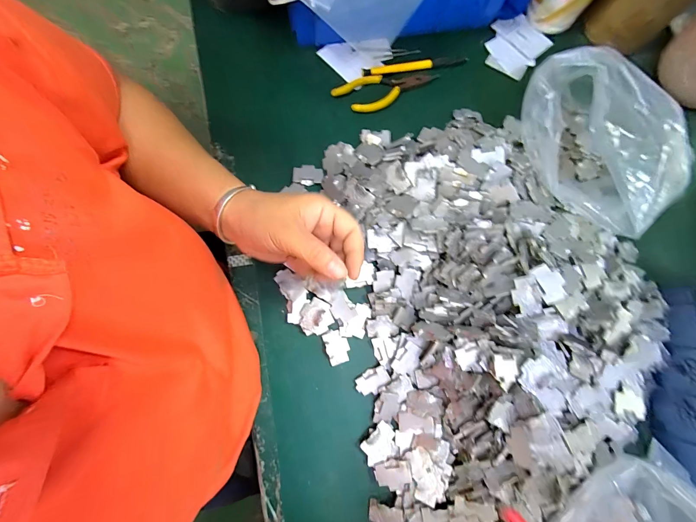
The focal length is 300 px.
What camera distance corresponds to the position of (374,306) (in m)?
0.336

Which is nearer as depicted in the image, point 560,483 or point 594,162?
point 560,483

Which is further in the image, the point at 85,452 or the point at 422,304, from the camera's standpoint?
the point at 422,304

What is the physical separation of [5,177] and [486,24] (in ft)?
1.715

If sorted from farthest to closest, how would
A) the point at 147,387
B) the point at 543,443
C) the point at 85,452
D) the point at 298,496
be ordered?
the point at 298,496 > the point at 543,443 > the point at 147,387 > the point at 85,452

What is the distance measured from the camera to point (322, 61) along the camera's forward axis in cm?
40.1

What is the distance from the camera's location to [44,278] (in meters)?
0.134

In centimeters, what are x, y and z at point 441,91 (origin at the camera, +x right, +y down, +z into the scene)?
(12.6, -22.8, 40.2)

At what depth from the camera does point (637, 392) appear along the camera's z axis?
291 millimetres

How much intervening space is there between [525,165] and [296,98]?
0.946ft

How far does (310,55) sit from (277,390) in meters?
0.425

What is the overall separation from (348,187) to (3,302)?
0.912 feet

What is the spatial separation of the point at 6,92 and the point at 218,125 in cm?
26.9

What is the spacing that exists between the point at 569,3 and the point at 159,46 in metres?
1.538

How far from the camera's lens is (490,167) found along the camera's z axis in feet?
1.062

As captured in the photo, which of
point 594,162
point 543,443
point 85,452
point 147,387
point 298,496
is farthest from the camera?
point 594,162

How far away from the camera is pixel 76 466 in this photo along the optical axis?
0.146 meters

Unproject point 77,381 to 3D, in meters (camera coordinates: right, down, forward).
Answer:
(-0.135, 0.060, 0.149)

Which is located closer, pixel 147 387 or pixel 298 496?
pixel 147 387

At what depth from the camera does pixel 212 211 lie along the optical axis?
250 mm

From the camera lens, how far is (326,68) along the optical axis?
398 millimetres

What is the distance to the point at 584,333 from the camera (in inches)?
11.98

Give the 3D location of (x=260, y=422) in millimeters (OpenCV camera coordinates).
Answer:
(-92, 171, 317)
